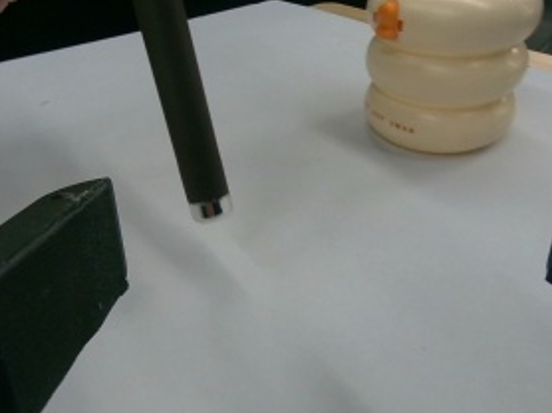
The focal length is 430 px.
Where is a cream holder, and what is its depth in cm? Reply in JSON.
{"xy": [455, 14], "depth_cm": 22.9}
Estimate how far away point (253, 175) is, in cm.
28.1
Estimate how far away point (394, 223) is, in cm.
23.7
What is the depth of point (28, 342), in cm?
6.3
